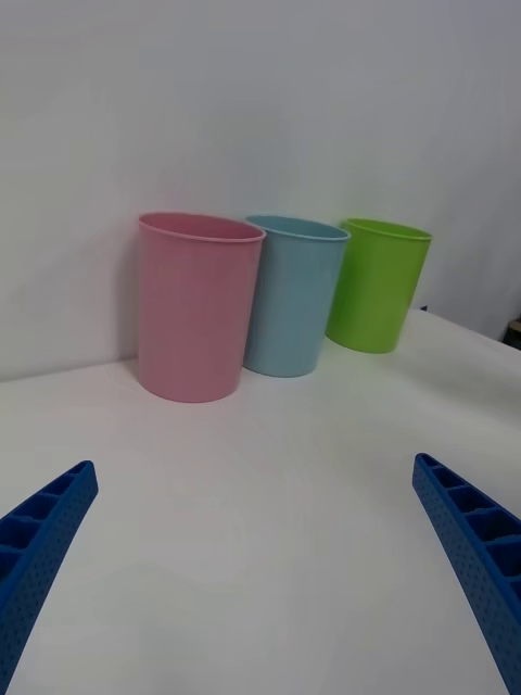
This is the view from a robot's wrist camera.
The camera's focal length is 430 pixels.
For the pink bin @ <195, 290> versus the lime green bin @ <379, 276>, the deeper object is the lime green bin.
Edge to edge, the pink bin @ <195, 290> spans 5.3 inches.
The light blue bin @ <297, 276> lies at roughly 22.5 inches from the camera.
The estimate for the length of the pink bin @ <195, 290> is 10.0 inches.
